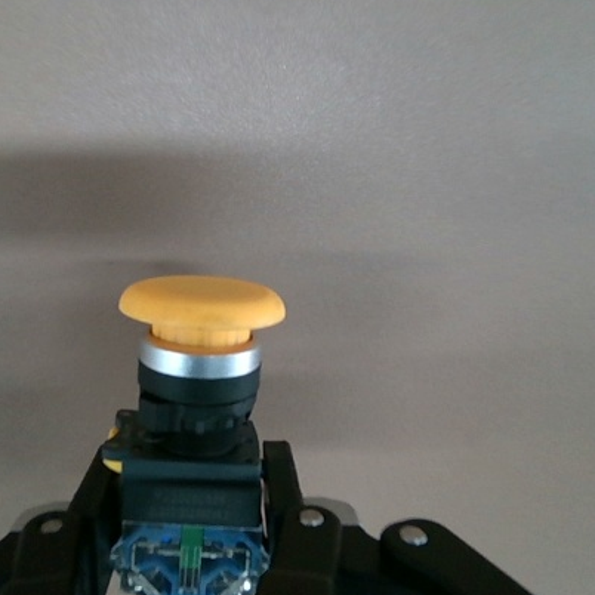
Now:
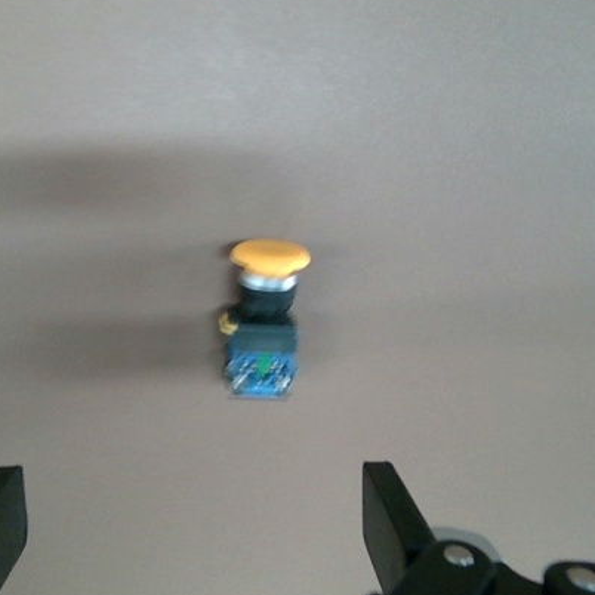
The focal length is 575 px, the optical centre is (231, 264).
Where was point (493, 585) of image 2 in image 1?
on the gripper
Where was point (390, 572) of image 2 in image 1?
on the gripper
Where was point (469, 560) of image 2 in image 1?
on the gripper
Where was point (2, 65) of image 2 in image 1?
out of view
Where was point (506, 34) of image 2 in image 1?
out of view
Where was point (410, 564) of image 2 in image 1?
on the gripper
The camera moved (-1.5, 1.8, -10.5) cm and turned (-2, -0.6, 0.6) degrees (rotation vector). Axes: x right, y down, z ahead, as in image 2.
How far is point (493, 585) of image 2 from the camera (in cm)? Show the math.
Match in image 1: it moves with the camera, so can't triangulate
Depth by eye: about 9.8 cm
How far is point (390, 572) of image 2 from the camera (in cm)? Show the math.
Match in image 1: it moves with the camera, so can't triangulate
Depth by eye: about 12.2 cm
